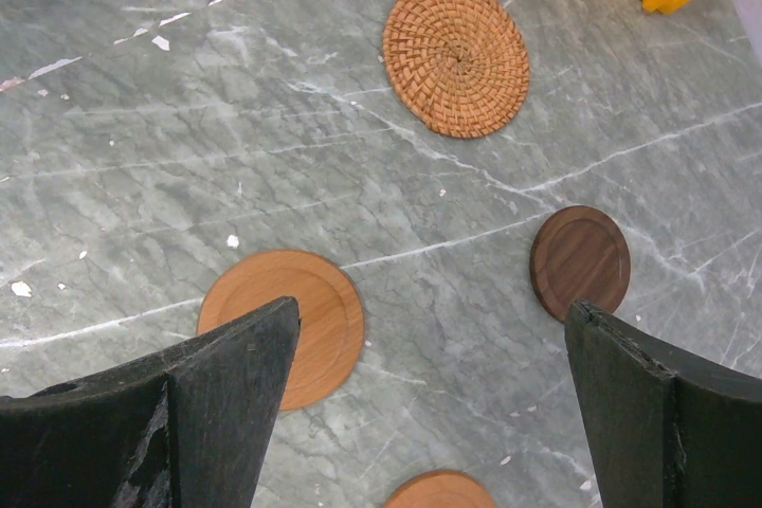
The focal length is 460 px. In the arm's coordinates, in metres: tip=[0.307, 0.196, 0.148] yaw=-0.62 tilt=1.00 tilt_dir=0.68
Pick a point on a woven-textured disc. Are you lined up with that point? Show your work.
Woven-textured disc: at (454, 52)
Spot straight below the gripper: (355, 299)
Offset right in the image: about 0.063 m
Offset up in the image: about 0.164 m
Image right, in the arm's axes = (cos(yaw), sin(yaw)) = (cos(-0.62), sin(-0.62)) = (0.814, -0.581)
Image up, in the arm's axes = (-sin(yaw), cos(yaw)) = (0.581, 0.814)
Move = offset right * image right + offset up * image up = 0.063 * (0.814, -0.581) + 0.164 * (0.581, 0.814) = (0.147, 0.097) m
Target = tip + move = (0.307, 0.196) + (0.147, 0.097) = (0.454, 0.293) m
Length of the move = sqrt(0.147^2 + 0.097^2) = 0.176 m
Lined up (within 0.02 m)? 0.176 >= 0.02, so no
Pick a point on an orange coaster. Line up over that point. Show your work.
Orange coaster: at (438, 489)
Spot straight below the gripper: (355, 299)
Offset right in the image: about 0.057 m
Offset up in the image: about -0.121 m
Image right, in the arm's axes = (cos(yaw), sin(yaw)) = (cos(-0.62), sin(-0.62)) = (0.814, -0.581)
Image up, in the arm's axes = (-sin(yaw), cos(yaw)) = (0.581, 0.814)
Move = offset right * image right + offset up * image up = 0.057 * (0.814, -0.581) + (-0.121) * (0.581, 0.814) = (-0.024, -0.132) m
Target = tip + move = (0.307, 0.196) + (-0.024, -0.132) = (0.283, 0.064) m
Length of the move = sqrt((-0.024)^2 + (-0.132)^2) = 0.134 m
Lined up already (within 0.02 m)? 0.134 >= 0.02, so no
